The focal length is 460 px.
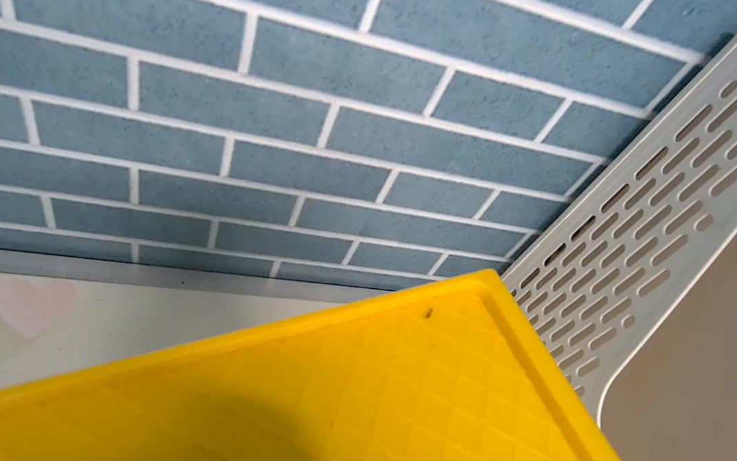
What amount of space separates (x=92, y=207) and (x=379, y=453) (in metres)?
0.320

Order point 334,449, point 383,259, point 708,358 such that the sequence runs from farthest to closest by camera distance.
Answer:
point 383,259, point 708,358, point 334,449

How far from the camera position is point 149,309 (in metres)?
0.342

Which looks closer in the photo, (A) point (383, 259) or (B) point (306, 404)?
(B) point (306, 404)

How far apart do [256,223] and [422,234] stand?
0.490 ft

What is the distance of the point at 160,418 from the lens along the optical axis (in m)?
0.095

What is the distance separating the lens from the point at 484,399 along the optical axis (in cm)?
12.9

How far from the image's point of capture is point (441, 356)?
13.3 centimetres

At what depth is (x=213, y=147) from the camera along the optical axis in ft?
1.030

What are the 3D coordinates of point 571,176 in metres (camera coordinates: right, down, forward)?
(0.162, -0.040, 0.398)

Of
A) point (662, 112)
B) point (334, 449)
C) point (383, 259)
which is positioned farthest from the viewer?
point (383, 259)

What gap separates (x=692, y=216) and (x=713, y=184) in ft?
0.067

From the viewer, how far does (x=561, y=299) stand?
1.309 feet

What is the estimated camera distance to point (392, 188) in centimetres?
37.4

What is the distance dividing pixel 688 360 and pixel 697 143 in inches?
5.08

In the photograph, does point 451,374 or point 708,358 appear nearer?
point 451,374

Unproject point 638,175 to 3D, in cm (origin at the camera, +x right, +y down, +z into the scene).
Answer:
(19.3, -3.6, 36.0)

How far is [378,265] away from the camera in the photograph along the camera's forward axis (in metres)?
0.448

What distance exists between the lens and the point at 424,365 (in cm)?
12.8

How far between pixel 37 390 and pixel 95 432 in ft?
0.051

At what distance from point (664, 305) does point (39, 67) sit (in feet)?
1.330

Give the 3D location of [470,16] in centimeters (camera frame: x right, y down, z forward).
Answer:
(5.7, -11.5, 28.0)

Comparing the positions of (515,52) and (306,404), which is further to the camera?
(515,52)
